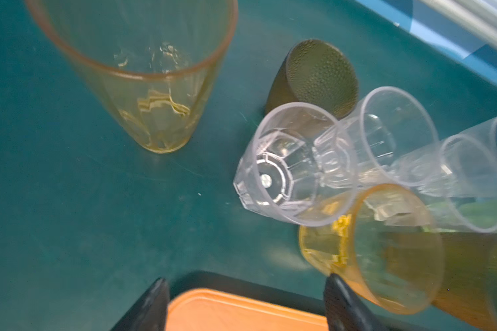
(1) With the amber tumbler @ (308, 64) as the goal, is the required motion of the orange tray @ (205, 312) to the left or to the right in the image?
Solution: right
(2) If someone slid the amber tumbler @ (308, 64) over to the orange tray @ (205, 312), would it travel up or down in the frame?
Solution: down
